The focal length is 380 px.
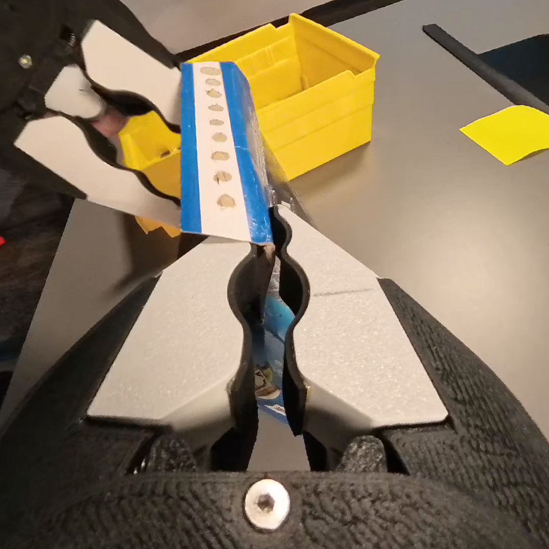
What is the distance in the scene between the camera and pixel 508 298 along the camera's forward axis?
0.291 m

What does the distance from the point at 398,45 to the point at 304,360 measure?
0.647m

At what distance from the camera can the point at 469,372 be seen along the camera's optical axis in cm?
7.4

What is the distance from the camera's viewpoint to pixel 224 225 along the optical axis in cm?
11.3

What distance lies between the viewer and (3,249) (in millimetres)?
1771

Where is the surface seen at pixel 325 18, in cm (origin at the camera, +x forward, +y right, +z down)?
(248.2, 35.6, -178.8)

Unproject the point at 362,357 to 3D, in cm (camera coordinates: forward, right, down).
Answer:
(7.7, 1.7, 1.6)

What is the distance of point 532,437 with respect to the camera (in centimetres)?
6.5

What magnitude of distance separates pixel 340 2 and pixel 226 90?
303.5 cm

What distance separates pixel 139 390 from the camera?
71 mm

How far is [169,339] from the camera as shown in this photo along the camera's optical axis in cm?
8.1

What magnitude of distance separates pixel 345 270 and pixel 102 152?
0.147 meters

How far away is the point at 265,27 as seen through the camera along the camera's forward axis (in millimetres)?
486

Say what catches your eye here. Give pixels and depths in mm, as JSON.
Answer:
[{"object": "thin blue-and-white carton", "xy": [222, 151], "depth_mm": 135}]

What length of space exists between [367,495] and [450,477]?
1.5 centimetres
